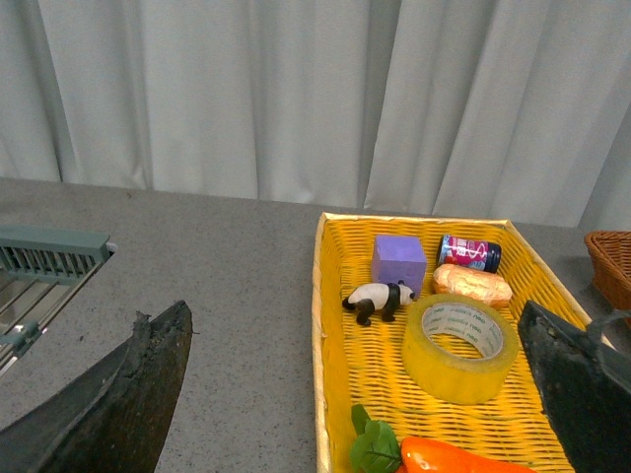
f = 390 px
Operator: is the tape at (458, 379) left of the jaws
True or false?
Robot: false
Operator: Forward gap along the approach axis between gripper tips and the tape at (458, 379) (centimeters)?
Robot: about 17.7 cm
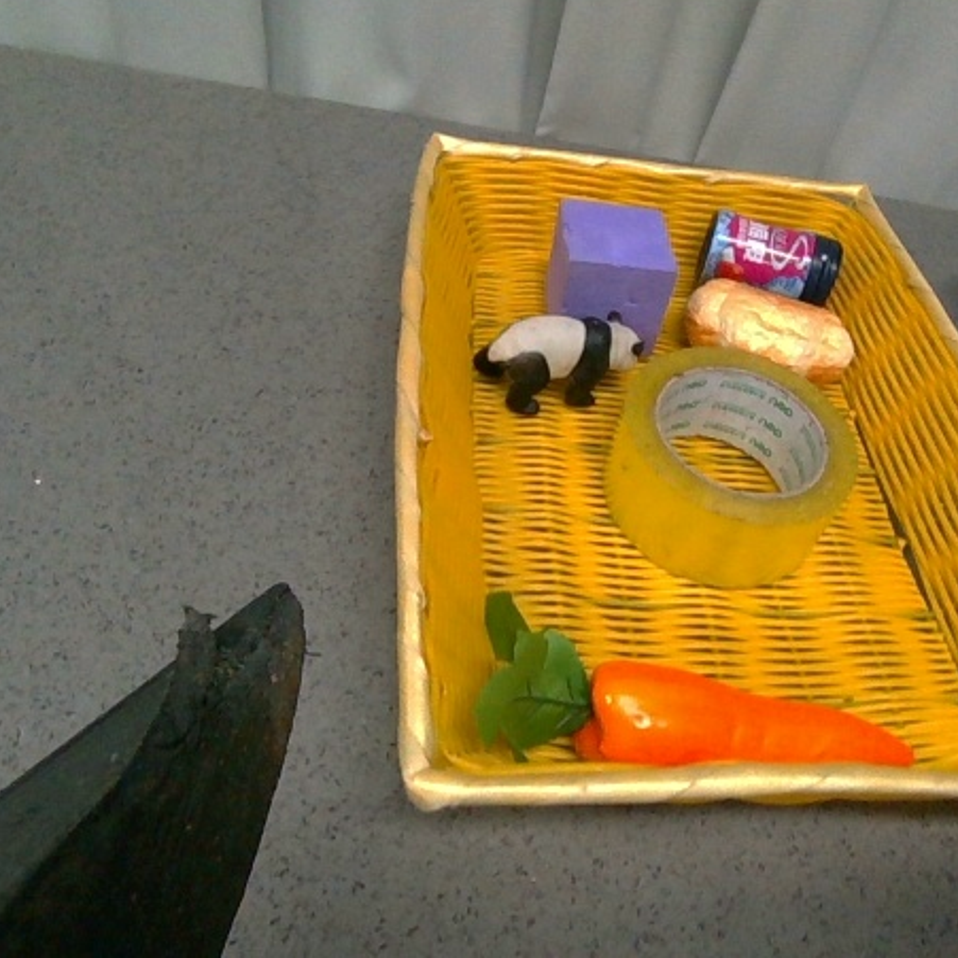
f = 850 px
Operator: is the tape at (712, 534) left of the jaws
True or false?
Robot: false
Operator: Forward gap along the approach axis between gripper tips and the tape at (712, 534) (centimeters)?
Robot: about 21.8 cm
